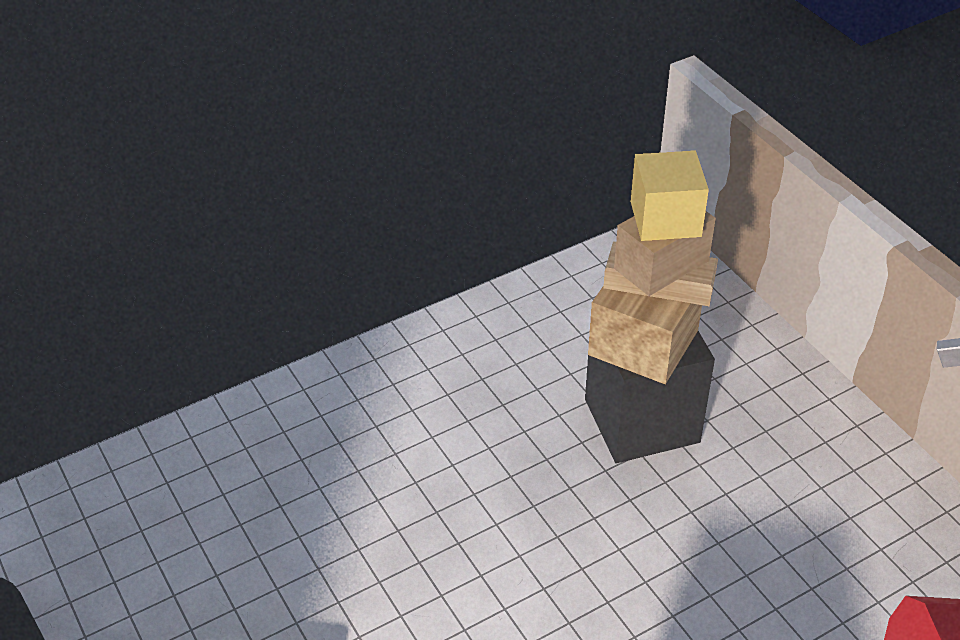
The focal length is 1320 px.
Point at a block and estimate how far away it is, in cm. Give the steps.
Position in the image: (669, 195)
Endpoints: (667, 152), (672, 238)
Size in the image = sqrt((672 - 667)**2 + (238 - 152)**2) = 86 px
Real size ~ 4.5 cm
Distance from the camera = focal length * real size / size in the image = 1320 * 4.5 / 86 = 69.1 cm
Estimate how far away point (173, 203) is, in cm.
230.9
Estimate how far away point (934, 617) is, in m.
0.39
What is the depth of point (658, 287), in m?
0.72
